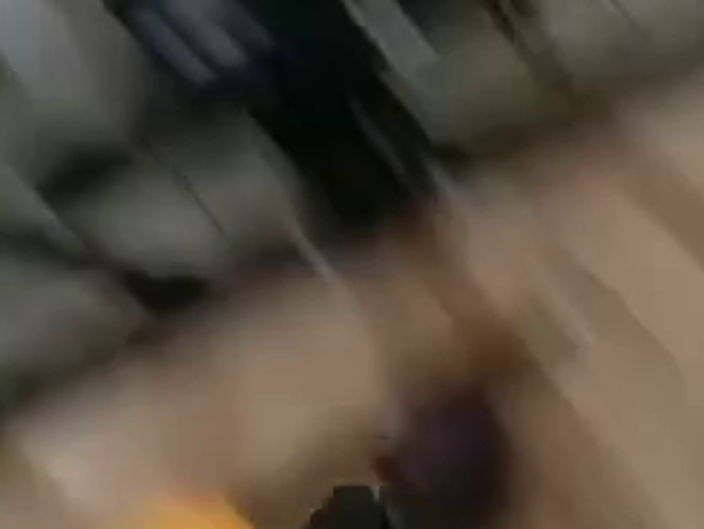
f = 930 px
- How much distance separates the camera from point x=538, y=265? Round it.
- roughly 56 centimeters
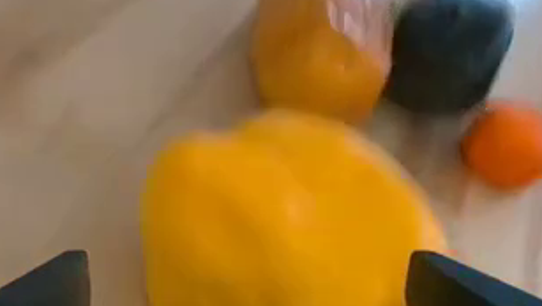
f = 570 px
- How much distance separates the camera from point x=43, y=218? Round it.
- roughly 17 centimeters
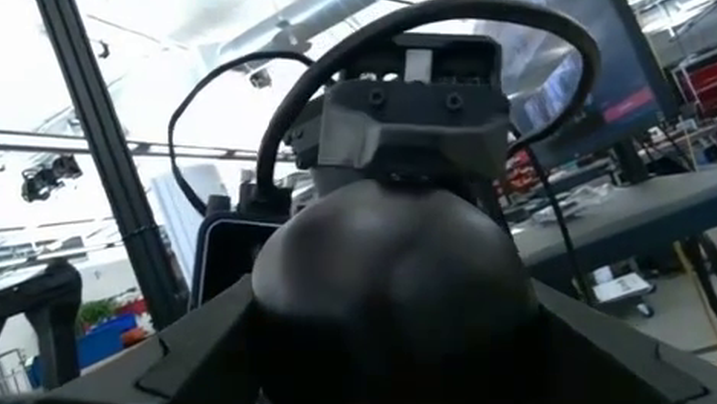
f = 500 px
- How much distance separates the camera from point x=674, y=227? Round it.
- roughly 77 centimeters
